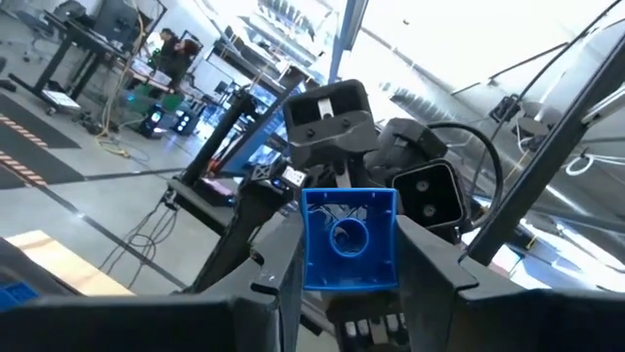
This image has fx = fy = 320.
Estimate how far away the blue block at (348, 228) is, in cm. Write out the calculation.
Real size ~ 3.2 cm
Endpoints: (348, 189), (349, 291)
Size in the image = sqrt((349 - 348)**2 + (291 - 189)**2) = 102 px
Depth = focal length * real size / size in the image = 320 * 3.2 / 102 = 10.0 cm
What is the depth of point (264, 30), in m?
4.502
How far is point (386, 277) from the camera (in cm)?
10.2
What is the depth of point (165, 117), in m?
4.500
